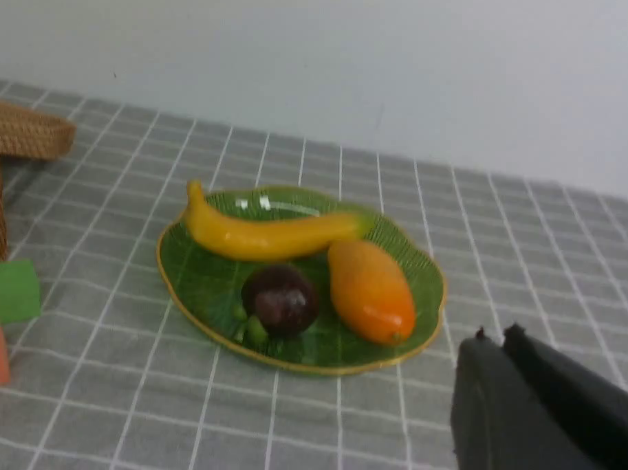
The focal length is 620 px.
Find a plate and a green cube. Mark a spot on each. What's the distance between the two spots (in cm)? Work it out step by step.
Plate: at (329, 352), depth ≈ 52.0 cm
Green cube: at (11, 276), depth ≈ 51.2 cm
Difference across the image ≈ 26.9 cm
Depth difference = 52.0 - 51.2 = 0.8 cm
Distance = √(difference across the image² + depth difference²) = √(26.9² + 0.8²) = 26.9 cm
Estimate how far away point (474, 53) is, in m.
0.770
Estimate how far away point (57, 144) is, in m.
0.656
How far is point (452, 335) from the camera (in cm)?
56.2
